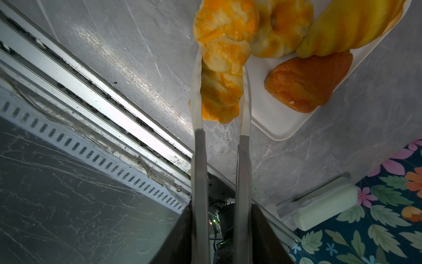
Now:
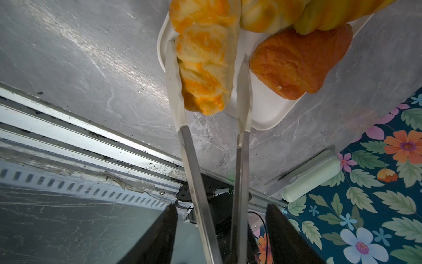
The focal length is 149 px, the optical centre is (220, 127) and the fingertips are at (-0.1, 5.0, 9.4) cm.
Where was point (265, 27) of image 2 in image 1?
[272, 54]
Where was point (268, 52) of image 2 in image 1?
[278, 75]
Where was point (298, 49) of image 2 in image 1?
[302, 71]
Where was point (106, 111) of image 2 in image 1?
[153, 103]
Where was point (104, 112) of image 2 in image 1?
[152, 104]
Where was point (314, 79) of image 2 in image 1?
[320, 92]
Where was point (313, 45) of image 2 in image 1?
[314, 67]
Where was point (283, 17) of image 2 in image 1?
[286, 46]
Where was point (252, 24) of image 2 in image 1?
[262, 52]
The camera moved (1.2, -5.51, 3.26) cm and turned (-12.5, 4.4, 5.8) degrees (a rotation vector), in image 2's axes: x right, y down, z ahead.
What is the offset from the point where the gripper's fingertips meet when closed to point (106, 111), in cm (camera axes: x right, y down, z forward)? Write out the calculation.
In image 1: (153, 103)
Lens distortion: small
Corrected for the turn = (153, 103) rotated by (12.5, -4.4, -5.8) degrees = (130, 75)
Disparity in y = 75 - 111 = -36 px
Pixels from centre = 75 - 127 = -52 px
Depth = (focal length · move down - pixels from centre · move ahead) / disparity = (149 · (-5.51) - (-52) · 3.26) / (-36) = (-820.99 - (-169.52)) / (-36) = -651.47 / (-36) = 18.1 cm
Right of the camera ≈ -14.1 cm
Down from the camera ≈ -1.8 cm
Offset = (right, down, depth) - fingertips = (-14.1, -1.8, 18.1) - (-0.1, 5.0, 9.4) = (-14.0, -6.8, 8.7) cm
Is that point where the fingertips would close? no
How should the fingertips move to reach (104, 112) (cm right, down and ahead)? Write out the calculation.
In image 1: (152, 104)
Lens distortion: small
Corrected for the turn = (152, 104) rotated by (12.5, -4.4, -5.8) degrees = (129, 76)
Disparity in y = 76 - 112 = -36 px
Pixels from centre = 76 - 127 = -51 px
Depth = (focal length · move down - pixels from centre · move ahead) / disparity = (149 · (-5.51) - (-51) · 3.26) / (-36) = (-820.99 - (-166.26)) / (-36) = -654.73 / (-36) = 18.2 cm
Right of the camera = (x - centre x) · depth / focal length = (104 - 220) · 18.2 / 149 = -14.2 cm
Down from the camera = (y - centre y) · depth / focal length = (112 - 127) · 18.2 / 149 = -1.8 cm
Offset = (right, down, depth) - fingertips = (-14.2, -1.8, 18.2) - (-0.1, 5.0, 9.4) = (-14.1, -6.8, 8.8) cm
Is that point where the fingertips would close? no
